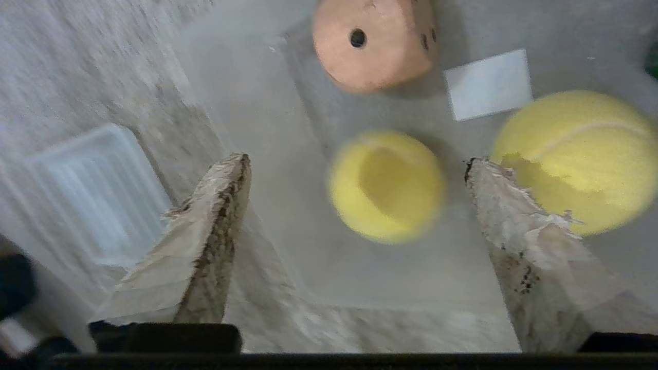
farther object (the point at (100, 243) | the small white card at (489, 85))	point at (100, 243)
